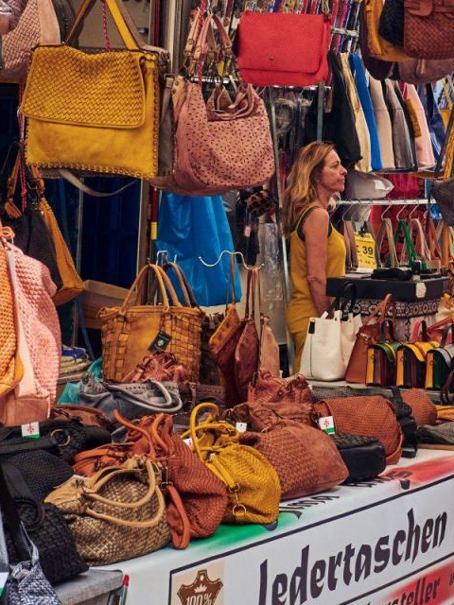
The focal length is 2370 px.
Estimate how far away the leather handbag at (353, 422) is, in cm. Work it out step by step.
Edge pixels: (316, 402), (401, 455)
True size ≈ 38.7 cm
Size in the image = √((401 - 316)² + (455 - 402)²) = 100 px
Depth = focal length · true size / size in the image = 2370 · 38.7 / 100 = 917.2 cm
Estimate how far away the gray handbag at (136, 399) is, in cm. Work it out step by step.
Edge pixels: (78, 399), (182, 400)
True size ≈ 39.4 cm
Size in the image = √((182 - 78)² + (400 - 399)²) = 104 px
Depth = focal length · true size / size in the image = 2370 · 39.4 / 104 = 897.9 cm
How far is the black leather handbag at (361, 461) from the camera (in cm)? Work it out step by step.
Edge pixels: (330, 435), (385, 469)
True size ≈ 23.4 cm
Size in the image = √((385 - 330)² + (469 - 435)²) = 65 px
Depth = focal length · true size / size in the image = 2370 · 23.4 / 65 = 853.2 cm
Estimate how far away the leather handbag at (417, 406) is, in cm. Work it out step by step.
Edge pixels: (411, 388), (432, 424)
True size ≈ 18.2 cm
Size in the image = √((432 - 411)² + (424 - 388)²) = 42 px
Depth = focal length · true size / size in the image = 2370 · 18.2 / 42 = 1027.0 cm
